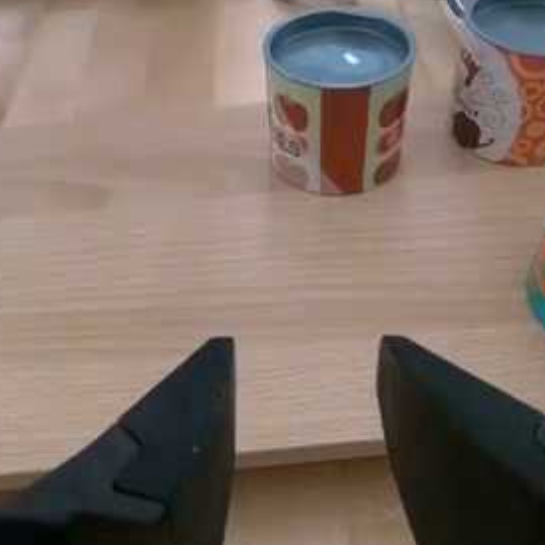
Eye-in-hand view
**Question:** Horizontally, relative to the red-patterned can at (538, 30), is the green-and-red labelled can at (339, 50) left or right in the picture?
**Answer:** left

**Question:** If the gripper fingers can only open to 10cm, is the green-and-red labelled can at (339, 50) too wide to fit between them? Write 1 for yes and 0 for no.
**Answer:** 0

